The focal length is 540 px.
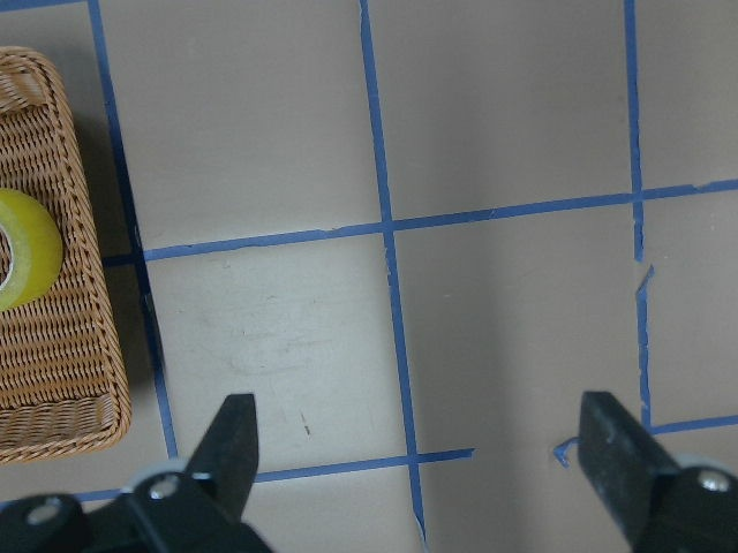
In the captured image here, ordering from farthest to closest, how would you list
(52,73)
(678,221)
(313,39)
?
1. (678,221)
2. (313,39)
3. (52,73)

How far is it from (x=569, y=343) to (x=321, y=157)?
0.302 m

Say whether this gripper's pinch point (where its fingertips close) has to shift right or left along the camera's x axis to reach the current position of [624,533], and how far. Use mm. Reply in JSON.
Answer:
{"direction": "right", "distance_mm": 43}

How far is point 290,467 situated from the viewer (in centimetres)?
54.8

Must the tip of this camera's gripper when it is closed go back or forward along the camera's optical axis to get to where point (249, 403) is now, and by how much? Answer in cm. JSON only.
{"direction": "back", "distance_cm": 2.1}

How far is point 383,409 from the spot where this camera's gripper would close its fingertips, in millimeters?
393

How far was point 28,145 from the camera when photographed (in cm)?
49.0

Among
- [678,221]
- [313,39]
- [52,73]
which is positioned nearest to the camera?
[52,73]

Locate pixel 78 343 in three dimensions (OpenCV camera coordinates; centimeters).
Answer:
(-28.7, 6.6, 51.6)

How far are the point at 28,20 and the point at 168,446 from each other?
1.375 feet

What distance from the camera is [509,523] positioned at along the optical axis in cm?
56.2

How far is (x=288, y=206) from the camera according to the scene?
50.8 cm

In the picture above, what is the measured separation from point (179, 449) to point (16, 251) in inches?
9.44

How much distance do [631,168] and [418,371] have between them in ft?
0.923

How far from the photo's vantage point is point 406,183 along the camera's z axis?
0.507 m

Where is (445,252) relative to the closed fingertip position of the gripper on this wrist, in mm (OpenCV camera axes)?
(53, -60, 359)

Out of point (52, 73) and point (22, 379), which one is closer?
point (52, 73)

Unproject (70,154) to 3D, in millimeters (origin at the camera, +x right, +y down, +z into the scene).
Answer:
(-251, -98, 439)

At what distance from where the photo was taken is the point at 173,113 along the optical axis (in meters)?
0.494

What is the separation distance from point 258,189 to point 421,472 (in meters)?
0.326

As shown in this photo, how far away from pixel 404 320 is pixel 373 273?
56mm

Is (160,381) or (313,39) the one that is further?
(160,381)

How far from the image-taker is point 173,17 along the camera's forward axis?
1.579 ft

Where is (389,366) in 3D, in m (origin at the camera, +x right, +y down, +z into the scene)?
(0.011, 0.091, 0.534)

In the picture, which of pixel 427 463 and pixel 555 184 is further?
pixel 427 463

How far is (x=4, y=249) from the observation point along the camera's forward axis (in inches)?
19.84

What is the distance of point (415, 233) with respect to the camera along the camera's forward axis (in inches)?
20.26
